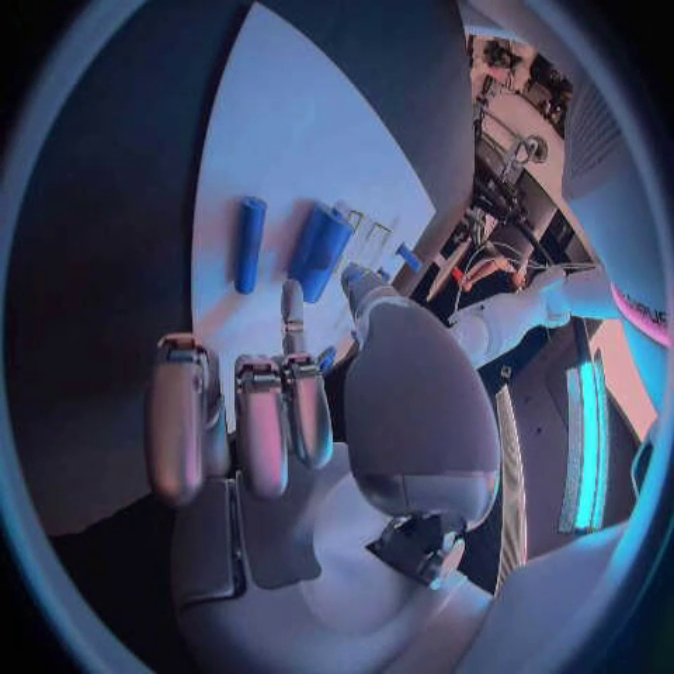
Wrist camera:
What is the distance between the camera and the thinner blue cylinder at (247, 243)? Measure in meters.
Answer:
0.098 m.
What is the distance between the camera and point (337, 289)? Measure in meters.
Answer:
0.239 m.
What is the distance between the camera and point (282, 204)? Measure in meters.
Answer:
0.112 m.
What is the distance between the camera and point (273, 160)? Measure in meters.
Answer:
0.087 m.
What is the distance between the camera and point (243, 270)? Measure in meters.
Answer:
0.108 m.
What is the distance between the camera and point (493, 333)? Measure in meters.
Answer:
0.330 m.
